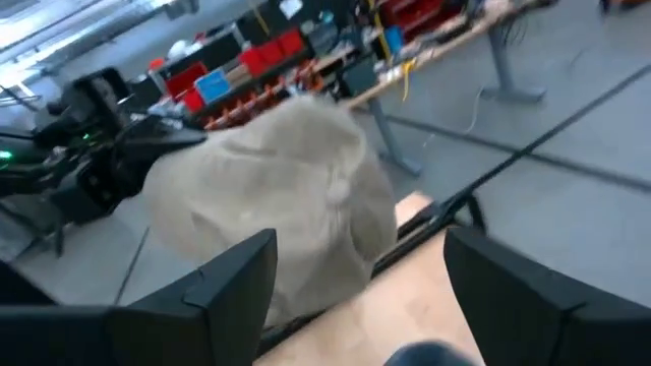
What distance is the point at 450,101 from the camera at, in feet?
11 feet

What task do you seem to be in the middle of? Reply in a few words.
Handling a beige fabric item

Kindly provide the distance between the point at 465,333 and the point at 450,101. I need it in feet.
11 feet

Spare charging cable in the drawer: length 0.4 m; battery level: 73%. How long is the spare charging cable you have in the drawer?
The spare charging cable is 0.4 m long.

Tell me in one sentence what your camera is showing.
A black robot arm holds up a beige fabric item over a light wooden surface, with a cluttered workbench and red and blue bins in the blurry background.

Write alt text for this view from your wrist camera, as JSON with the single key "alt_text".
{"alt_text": "Tilted, blurry wrist-camera view of a beige fabric item held by a black robot arm, with a workshop bench behind it."}

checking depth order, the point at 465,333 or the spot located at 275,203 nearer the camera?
the spot located at 275,203

